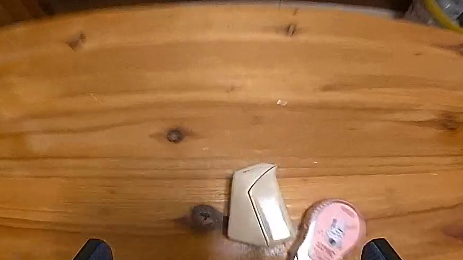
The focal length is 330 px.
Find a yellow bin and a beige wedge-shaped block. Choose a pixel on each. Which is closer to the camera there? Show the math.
Yellow bin: at (452, 3), depth ≈ 82.7 cm
Beige wedge-shaped block: at (257, 204), depth ≈ 22.1 cm
Compare the depths: 22.1 < 82.7
Closer to the camera: beige wedge-shaped block
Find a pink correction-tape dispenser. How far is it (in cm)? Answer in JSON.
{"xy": [326, 241], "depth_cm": 22.4}
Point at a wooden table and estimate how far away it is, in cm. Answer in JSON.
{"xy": [286, 96], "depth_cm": 26.9}
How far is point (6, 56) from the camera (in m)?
0.26
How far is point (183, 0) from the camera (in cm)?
97.9
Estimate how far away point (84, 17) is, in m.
0.27
